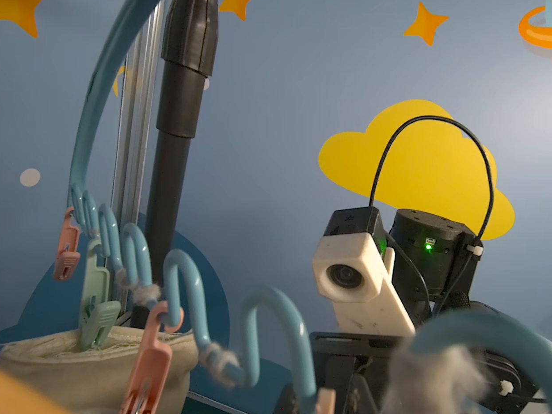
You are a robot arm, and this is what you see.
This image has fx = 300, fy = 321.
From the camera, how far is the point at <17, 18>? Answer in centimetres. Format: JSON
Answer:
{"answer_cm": 37.7}
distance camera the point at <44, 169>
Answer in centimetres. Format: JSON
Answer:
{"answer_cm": 45.9}
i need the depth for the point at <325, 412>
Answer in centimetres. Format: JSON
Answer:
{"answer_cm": 7.3}
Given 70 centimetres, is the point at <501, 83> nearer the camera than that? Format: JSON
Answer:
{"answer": true}
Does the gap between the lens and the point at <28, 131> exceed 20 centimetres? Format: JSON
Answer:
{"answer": true}
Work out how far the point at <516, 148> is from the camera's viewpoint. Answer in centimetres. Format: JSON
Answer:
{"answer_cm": 41.2}
